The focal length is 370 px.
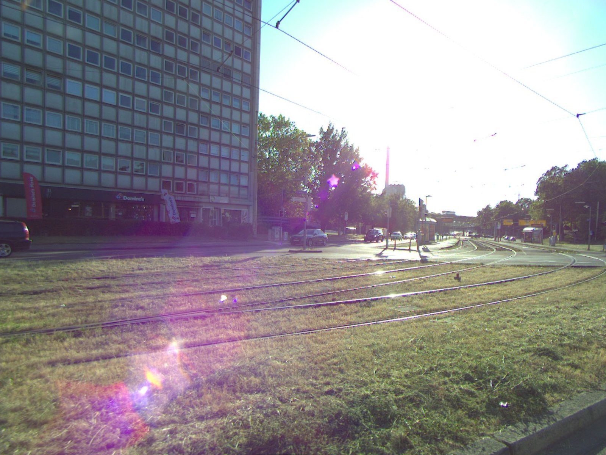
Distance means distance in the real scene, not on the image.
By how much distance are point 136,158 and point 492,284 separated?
112 ft

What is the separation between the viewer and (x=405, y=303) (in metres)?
7.19

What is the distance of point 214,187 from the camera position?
42582mm

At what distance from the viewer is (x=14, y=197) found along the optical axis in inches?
1139

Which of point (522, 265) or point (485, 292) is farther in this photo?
point (522, 265)

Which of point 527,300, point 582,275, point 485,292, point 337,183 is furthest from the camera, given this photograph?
point 337,183

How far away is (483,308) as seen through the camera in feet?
23.4

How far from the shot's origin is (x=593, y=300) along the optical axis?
25.3 ft

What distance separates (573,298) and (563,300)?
0.57m

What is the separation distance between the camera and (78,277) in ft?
27.7

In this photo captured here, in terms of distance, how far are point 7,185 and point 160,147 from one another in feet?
44.2

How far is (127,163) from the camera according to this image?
3517 cm

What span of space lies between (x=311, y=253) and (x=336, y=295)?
10.1 metres

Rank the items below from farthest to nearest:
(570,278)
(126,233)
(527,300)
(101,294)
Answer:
(126,233) > (570,278) > (527,300) > (101,294)

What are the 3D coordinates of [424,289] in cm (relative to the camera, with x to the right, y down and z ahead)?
(289, 142, 901)

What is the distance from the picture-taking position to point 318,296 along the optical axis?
302 inches

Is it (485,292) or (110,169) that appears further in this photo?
(110,169)

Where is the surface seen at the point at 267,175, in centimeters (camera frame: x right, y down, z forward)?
(-570, -807, 6007)

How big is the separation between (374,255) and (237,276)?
32.2ft

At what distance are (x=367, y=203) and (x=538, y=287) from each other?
48.6 metres

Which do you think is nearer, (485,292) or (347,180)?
(485,292)

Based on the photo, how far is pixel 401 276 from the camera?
1075 centimetres

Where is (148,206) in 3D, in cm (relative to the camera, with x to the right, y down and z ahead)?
(-1569, -209, 3734)
